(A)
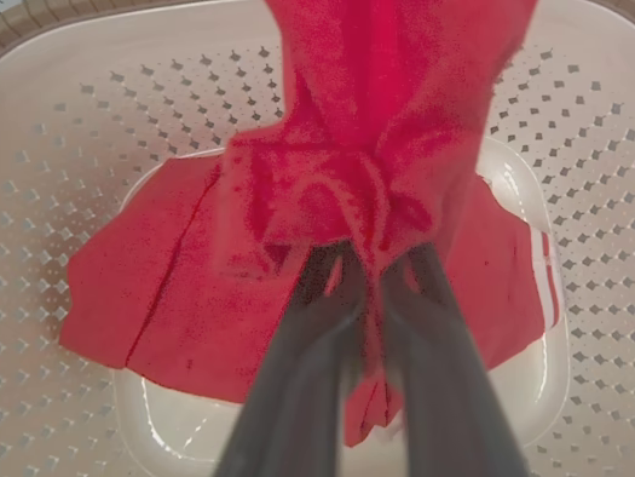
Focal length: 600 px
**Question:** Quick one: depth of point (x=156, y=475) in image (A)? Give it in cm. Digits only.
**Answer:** 34.2

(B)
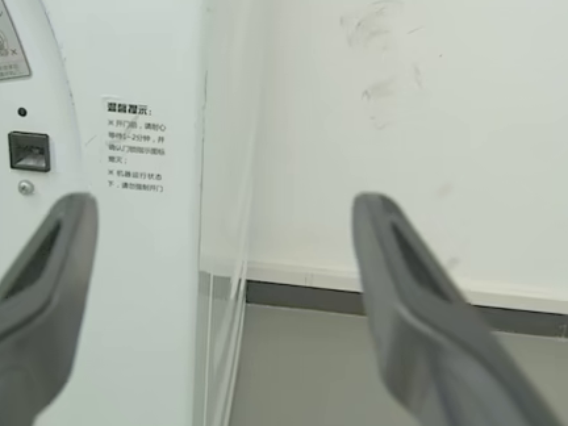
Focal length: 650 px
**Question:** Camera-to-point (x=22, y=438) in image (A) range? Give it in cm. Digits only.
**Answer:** 26.7

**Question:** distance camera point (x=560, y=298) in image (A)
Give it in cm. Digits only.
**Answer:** 33.1

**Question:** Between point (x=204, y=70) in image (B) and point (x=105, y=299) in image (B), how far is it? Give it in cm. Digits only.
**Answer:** 14.4

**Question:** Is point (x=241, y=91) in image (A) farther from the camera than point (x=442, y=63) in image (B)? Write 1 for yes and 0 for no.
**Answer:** 0

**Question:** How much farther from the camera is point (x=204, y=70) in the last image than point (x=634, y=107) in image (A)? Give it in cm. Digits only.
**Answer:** 6.7

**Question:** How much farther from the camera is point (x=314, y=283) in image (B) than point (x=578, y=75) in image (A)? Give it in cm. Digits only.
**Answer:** 81.0

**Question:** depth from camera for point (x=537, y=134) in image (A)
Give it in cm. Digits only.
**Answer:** 30.4

